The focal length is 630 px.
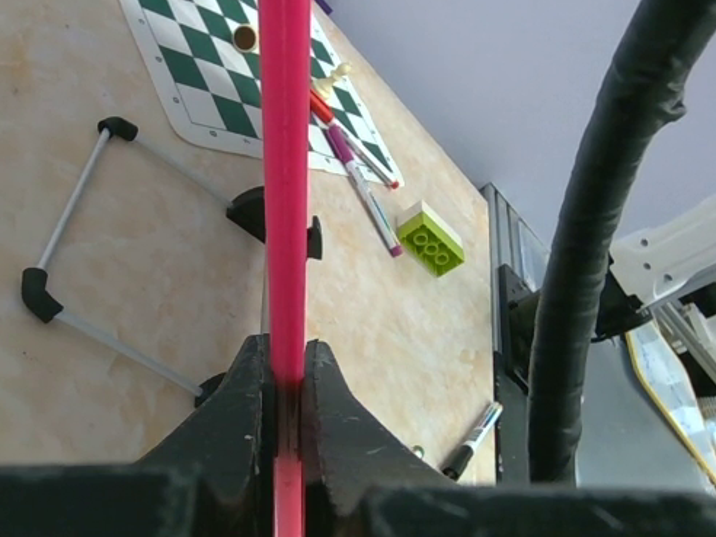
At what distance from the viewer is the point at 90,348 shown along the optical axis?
0.278 m

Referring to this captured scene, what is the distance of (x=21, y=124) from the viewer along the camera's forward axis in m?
0.311

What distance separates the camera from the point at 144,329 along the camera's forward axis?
309 mm

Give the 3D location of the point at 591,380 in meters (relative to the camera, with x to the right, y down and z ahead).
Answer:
(0.300, 0.146, 0.853)

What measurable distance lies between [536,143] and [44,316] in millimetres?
805

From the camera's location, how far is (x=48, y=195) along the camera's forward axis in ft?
0.995

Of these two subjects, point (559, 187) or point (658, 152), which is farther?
point (559, 187)

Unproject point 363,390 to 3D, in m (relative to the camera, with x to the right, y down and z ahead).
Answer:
(0.002, 0.084, 0.434)

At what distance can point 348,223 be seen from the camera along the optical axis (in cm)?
54.9

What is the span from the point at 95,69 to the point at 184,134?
71mm

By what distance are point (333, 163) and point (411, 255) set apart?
0.115 meters

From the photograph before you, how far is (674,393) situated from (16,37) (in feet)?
3.841

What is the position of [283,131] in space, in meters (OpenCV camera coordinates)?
(-0.010, -0.018, 0.084)

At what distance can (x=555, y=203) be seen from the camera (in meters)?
0.989

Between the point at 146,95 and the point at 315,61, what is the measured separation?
1.022 ft

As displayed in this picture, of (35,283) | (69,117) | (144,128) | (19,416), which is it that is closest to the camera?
(19,416)

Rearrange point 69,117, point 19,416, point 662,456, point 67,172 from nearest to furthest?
point 19,416, point 67,172, point 69,117, point 662,456

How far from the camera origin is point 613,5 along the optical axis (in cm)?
82.2

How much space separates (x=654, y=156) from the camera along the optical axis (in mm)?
915

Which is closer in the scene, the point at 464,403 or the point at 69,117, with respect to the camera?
the point at 69,117

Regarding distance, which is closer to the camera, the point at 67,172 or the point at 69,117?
the point at 67,172

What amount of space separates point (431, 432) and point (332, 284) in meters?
0.132

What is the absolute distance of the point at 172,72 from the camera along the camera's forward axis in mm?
452
